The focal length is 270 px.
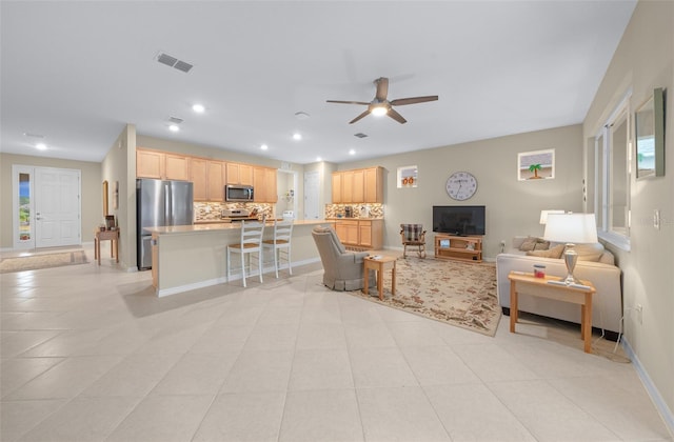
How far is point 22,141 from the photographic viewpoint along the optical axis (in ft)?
19.8

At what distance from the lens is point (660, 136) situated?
1673 millimetres

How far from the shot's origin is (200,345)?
2336 mm

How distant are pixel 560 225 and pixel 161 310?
13.8ft

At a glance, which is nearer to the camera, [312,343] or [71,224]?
[312,343]

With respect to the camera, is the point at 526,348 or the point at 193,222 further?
the point at 193,222

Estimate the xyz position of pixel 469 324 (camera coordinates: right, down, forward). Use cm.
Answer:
(136, 106, 274)

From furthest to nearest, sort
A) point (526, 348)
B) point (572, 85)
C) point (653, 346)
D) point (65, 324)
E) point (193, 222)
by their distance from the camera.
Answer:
point (193, 222)
point (572, 85)
point (65, 324)
point (526, 348)
point (653, 346)

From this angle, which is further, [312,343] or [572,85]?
[572,85]

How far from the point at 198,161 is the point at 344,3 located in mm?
5313

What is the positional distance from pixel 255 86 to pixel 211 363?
3.17 metres

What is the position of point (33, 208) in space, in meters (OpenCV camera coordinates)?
(-8.59, -0.34, 7.55)

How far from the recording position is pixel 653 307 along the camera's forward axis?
1.78 m

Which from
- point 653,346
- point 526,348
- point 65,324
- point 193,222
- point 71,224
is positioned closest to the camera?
point 653,346

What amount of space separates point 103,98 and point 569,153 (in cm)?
787

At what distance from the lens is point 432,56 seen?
2.80m

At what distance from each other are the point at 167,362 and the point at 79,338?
113 centimetres

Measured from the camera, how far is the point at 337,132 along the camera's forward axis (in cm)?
545

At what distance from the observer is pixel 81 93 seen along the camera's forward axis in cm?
364

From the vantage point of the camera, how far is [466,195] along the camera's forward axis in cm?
634

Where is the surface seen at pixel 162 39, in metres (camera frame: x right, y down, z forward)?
(-1.65, -1.72, 2.53)

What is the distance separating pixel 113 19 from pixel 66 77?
5.42 feet

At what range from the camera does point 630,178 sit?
2.27 m
